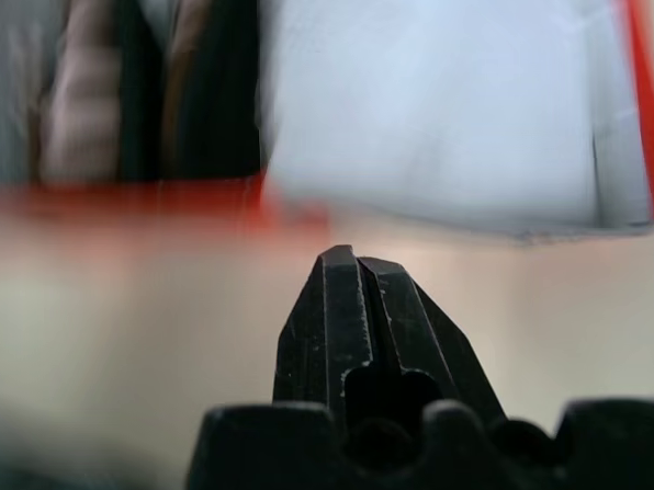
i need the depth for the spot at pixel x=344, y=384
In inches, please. 2.3 inches
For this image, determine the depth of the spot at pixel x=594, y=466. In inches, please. 1.7 inches
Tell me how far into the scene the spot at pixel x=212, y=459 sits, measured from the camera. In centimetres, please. 4.3 centimetres
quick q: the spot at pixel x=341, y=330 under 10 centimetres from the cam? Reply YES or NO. YES
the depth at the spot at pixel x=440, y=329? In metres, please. 0.068 metres
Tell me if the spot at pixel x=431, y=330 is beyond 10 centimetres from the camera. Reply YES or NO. NO
